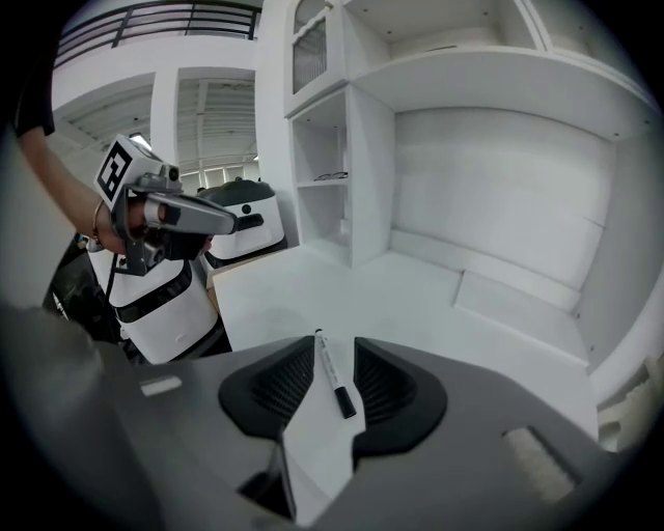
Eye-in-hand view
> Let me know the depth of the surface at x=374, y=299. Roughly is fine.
14 inches.
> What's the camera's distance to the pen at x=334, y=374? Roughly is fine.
8 inches.
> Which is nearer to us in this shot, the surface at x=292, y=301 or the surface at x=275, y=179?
The surface at x=292, y=301.
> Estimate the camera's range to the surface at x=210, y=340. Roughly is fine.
34 inches.
